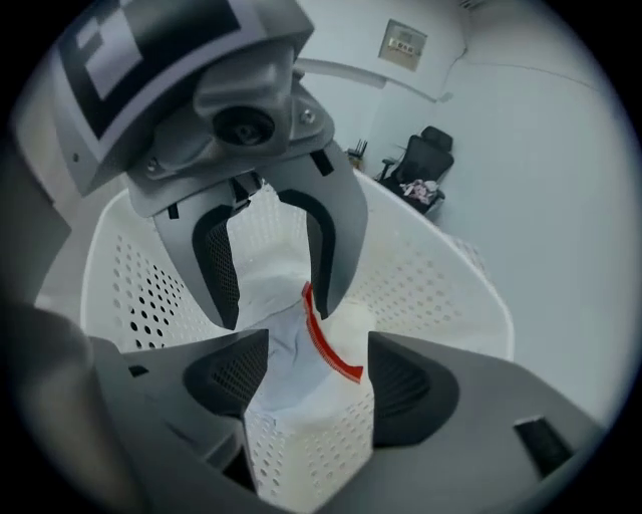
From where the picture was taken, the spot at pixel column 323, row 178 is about 7.9 centimetres away.
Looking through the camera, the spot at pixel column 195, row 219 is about 7.1 centimetres away.
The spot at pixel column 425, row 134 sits 114.0 centimetres from the camera.
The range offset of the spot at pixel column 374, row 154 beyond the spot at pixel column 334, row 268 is 174.3 centimetres.
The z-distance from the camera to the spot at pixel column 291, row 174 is 7.4 centimetres.
